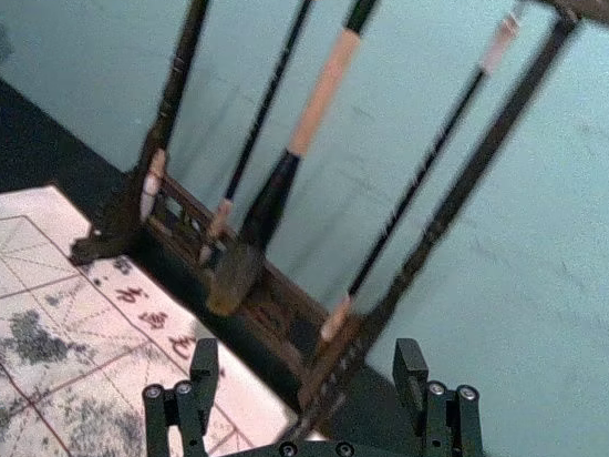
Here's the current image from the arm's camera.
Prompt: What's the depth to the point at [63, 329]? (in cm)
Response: 33.7 centimeters.

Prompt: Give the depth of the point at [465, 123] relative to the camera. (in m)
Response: 0.364 meters.

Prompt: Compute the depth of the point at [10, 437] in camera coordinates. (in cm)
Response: 25.9 centimeters.

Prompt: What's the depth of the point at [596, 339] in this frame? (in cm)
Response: 34.9 centimeters.

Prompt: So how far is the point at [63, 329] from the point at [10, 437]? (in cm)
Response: 9.2 centimeters.

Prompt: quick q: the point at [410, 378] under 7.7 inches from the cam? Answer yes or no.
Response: Yes.

